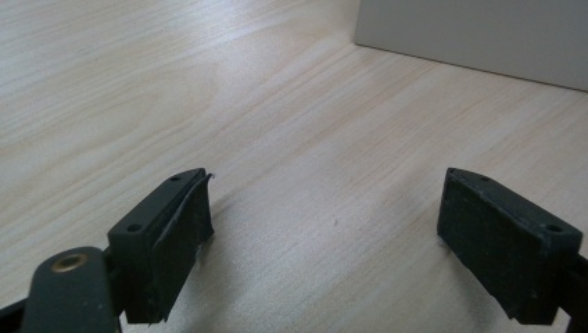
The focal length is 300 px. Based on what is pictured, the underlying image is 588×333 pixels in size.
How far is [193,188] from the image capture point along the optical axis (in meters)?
0.08

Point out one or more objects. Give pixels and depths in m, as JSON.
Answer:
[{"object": "wooden table", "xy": [278, 103], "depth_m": 0.131}]

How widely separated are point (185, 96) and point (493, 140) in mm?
131

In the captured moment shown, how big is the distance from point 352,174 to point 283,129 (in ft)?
0.11

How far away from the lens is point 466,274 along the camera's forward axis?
0.10 meters

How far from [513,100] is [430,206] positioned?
0.07 metres

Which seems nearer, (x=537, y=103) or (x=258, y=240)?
(x=258, y=240)

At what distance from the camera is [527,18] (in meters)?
0.12

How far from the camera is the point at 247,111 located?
12.8cm

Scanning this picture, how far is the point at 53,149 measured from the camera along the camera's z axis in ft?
0.39

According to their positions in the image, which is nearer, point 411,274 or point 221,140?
point 411,274

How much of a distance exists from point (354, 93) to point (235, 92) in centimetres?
5.3

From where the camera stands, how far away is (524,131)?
0.12m

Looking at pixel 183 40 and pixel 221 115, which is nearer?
pixel 221 115

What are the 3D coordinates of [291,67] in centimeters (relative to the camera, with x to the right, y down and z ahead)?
(-0.1, -4.7, 14.1)

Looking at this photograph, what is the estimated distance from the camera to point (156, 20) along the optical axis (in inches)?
6.24

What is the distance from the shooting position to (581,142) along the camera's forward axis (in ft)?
0.40

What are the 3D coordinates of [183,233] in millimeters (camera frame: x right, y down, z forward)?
(-27, 16, 73)
